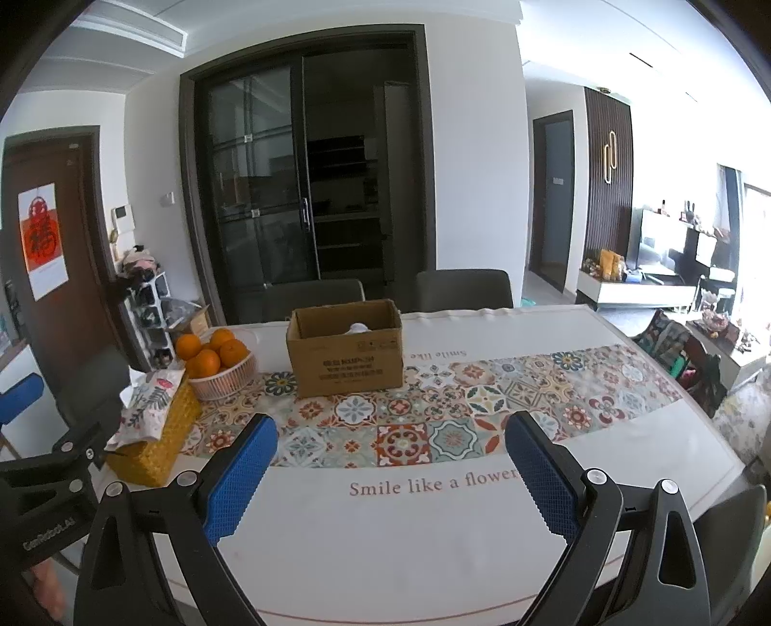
Question: Width across the brown cardboard box at (330, 361), please. Use centimetres. Round it. Tell me briefly.
Answer: About 23 centimetres, judging by the image.

Question: Checking: how far is the brown cardboard box at (330, 361) from my camera right now (centimetres)? Round it. Tell me briefly.
Answer: Somewhere near 59 centimetres.

